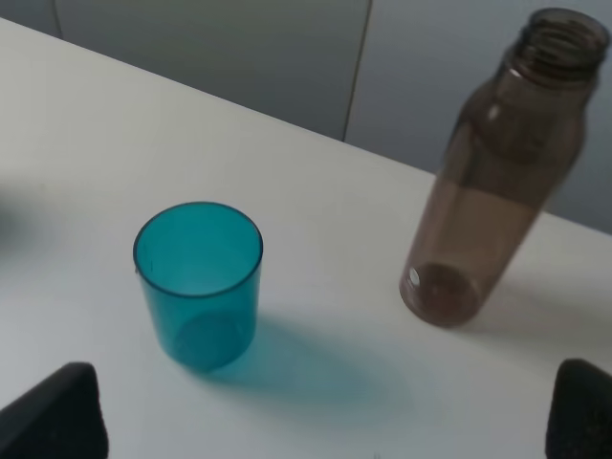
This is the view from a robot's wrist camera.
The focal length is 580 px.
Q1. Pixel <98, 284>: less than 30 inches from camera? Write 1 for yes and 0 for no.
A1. 1

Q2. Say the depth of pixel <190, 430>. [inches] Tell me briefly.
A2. Pixel <190, 430> sits 13.9 inches from the camera.

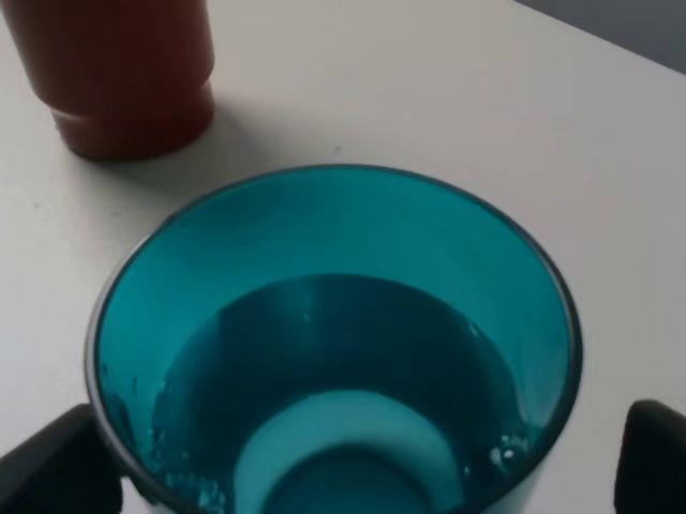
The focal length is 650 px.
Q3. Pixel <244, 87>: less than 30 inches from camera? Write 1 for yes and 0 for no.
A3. 1

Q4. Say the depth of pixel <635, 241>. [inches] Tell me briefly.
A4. Pixel <635, 241> sits 9.7 inches from the camera.

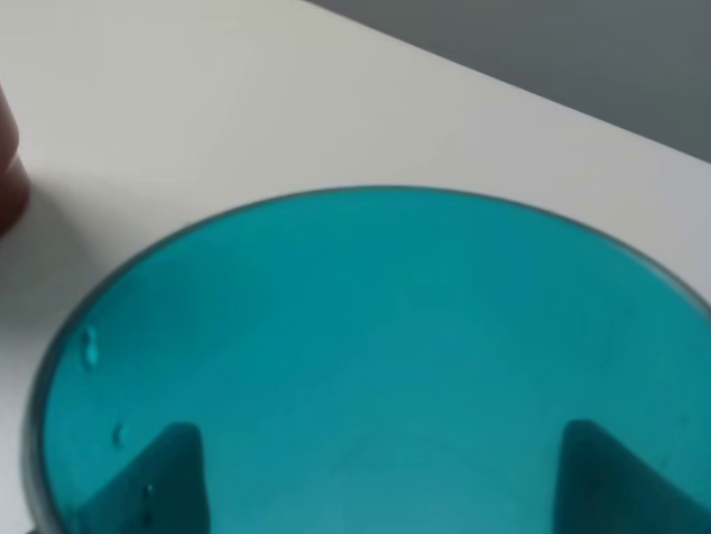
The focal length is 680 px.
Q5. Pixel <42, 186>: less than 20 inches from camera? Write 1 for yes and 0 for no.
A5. 1

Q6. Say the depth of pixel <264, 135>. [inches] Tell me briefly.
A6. Pixel <264, 135> sits 12.6 inches from the camera.

